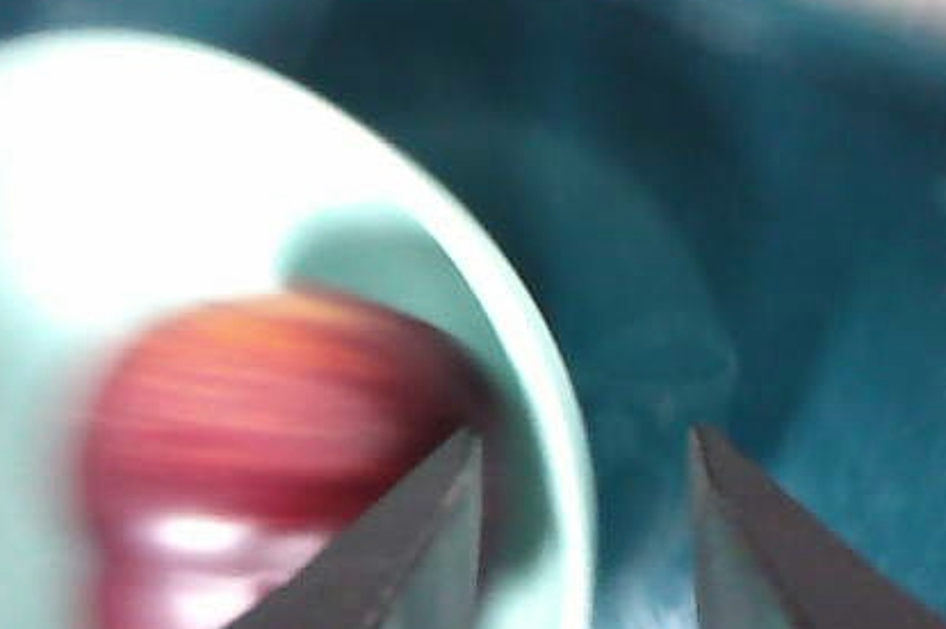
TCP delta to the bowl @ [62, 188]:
left 8cm / up 2cm / forward 5cm
